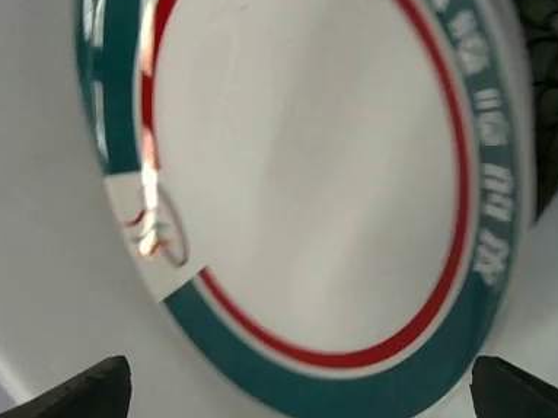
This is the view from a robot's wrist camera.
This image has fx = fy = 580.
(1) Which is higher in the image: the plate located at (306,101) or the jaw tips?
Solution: the plate located at (306,101)
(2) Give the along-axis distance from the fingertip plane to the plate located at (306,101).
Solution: roughly 0.092 meters
